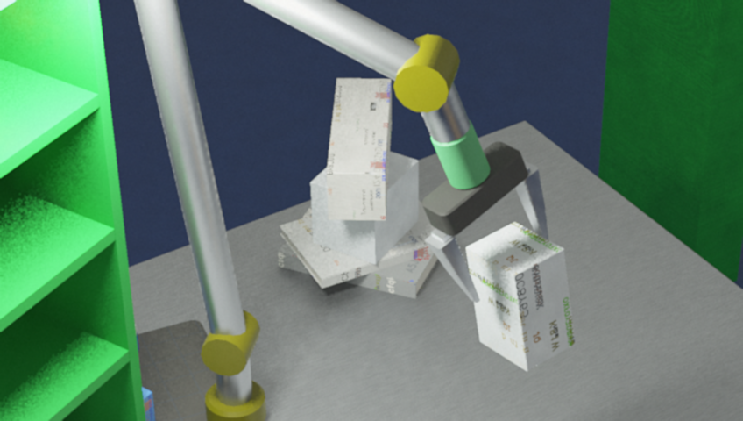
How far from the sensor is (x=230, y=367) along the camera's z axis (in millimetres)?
2055

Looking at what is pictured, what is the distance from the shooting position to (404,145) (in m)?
3.840

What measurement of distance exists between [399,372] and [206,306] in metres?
0.285

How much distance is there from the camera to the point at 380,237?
7.533 ft

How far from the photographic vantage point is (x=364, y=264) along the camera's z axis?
2308mm

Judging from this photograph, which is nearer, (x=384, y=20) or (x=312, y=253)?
(x=312, y=253)

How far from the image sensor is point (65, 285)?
6.469ft

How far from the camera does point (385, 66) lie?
1757 millimetres

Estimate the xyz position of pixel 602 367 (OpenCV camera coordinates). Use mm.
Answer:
(272, 185, 2201)

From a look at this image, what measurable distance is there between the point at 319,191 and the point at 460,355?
0.268m

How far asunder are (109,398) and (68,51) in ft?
1.441

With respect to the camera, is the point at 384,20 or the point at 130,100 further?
the point at 384,20

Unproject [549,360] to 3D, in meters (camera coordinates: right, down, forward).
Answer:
(0.211, 0.178, 2.213)

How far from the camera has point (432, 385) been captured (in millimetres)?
2180

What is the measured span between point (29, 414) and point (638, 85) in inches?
67.16

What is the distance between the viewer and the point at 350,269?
7.546ft

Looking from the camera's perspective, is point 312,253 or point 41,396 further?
point 312,253
